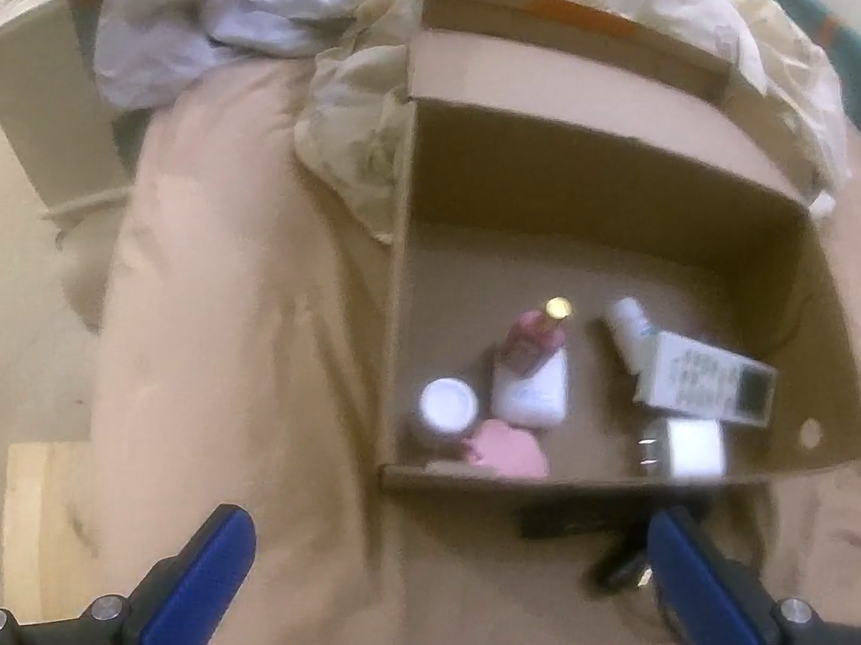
Is the pink bottle at (535, 335) less wide than 3.9 centimeters? Answer: yes
If the white charger block at (535, 404) had to go to where the cardboard box at (581, 156) is, what would the move be in the camera's left/right, up/down and forward/back directions? Roughly is fine. Answer: right 3 centimeters, up 14 centimeters and back 2 centimeters
Ignoring horizontal offset, is the pink bottle at (535, 335) down or up from the cardboard box at (581, 156) in the frame? Answer: down
